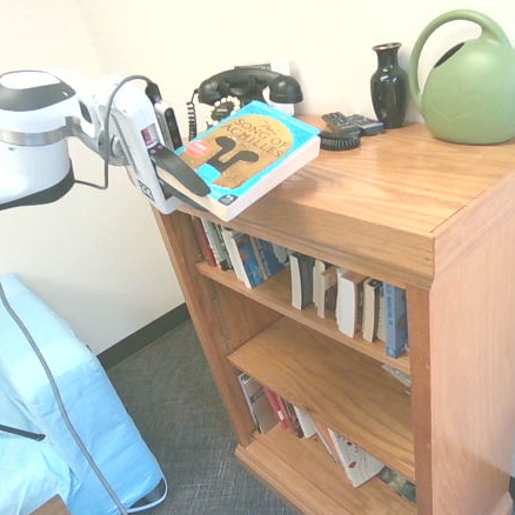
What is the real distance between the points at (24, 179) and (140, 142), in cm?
19.4
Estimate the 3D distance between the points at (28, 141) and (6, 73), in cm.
9.1
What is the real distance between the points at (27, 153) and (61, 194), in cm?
8.0
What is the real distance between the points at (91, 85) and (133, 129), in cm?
8.7
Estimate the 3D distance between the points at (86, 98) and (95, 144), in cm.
7.1
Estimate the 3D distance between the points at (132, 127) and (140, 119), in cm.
1.5
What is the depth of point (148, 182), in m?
0.666
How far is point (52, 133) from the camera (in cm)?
62.7
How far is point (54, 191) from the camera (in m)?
0.677
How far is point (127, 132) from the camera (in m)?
0.587
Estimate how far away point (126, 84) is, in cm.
57.1
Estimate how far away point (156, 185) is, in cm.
65.7
